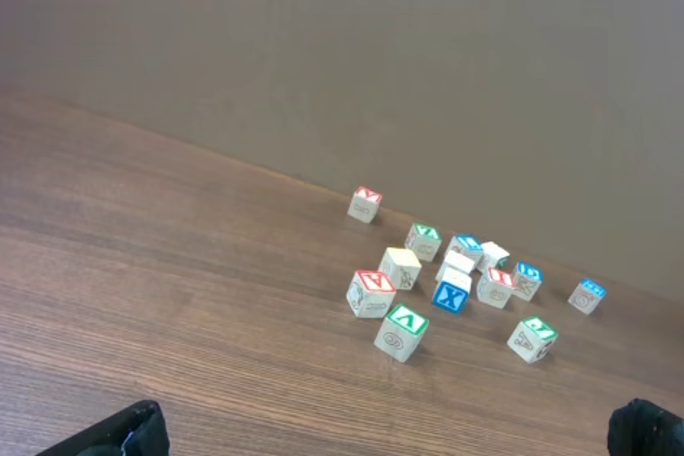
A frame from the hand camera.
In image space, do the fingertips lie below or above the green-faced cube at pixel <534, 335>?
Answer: In the shot, the fingertips are below the green-faced cube at pixel <534, 335>.
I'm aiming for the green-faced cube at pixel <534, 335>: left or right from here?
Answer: The answer is right.
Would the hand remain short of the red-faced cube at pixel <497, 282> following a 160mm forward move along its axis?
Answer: yes
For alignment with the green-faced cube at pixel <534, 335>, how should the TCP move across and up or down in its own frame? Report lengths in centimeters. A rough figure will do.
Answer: Move 13cm to the right and 19cm down.
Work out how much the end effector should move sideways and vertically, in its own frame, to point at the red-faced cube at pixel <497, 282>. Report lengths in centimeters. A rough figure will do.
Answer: The gripper should go 11cm to the right and 17cm down.
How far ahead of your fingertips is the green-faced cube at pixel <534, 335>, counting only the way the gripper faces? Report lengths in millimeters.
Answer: 294mm along the approach axis.
